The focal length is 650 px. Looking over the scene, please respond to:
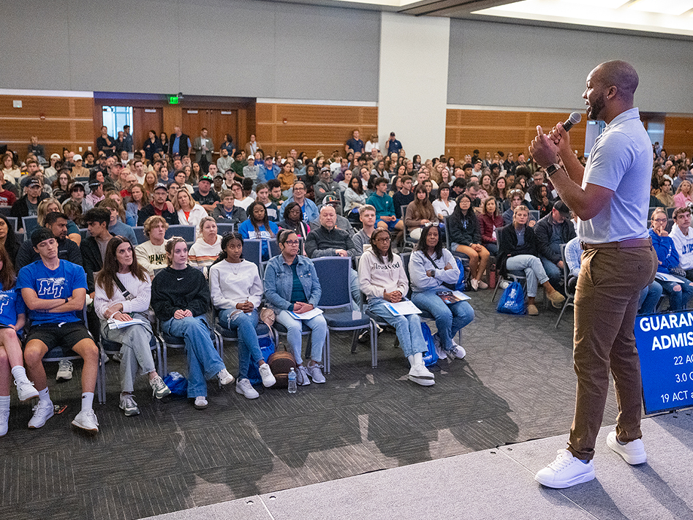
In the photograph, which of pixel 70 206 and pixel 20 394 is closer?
pixel 20 394

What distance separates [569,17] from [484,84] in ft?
10.4

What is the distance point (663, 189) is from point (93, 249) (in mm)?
9251

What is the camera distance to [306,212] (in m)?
8.91

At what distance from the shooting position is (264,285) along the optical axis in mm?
5449

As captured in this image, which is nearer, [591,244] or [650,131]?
[591,244]

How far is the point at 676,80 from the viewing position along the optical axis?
23.0 meters

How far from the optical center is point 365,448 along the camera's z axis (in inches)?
157

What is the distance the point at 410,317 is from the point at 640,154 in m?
2.88

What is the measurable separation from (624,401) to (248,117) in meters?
16.9

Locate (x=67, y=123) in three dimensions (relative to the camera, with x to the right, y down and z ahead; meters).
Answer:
(-7.00, -3.42, 16.63)

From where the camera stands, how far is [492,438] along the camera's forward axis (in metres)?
4.09

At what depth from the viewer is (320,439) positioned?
411 centimetres

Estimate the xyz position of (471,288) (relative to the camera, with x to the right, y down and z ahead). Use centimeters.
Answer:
(158, 36, 827)

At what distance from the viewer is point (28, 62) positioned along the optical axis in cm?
1575

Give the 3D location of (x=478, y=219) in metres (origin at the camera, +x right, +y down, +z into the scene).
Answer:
(1.73, -0.53, 8.51)

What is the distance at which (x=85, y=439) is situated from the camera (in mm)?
4112

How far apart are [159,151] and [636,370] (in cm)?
1609

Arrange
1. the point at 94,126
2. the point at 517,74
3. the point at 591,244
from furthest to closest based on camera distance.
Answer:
the point at 517,74 > the point at 94,126 > the point at 591,244

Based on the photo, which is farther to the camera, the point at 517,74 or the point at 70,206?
the point at 517,74

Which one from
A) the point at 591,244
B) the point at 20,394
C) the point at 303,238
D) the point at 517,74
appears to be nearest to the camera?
the point at 591,244

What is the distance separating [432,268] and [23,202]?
5.26m

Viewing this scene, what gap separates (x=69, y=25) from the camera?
15774 millimetres
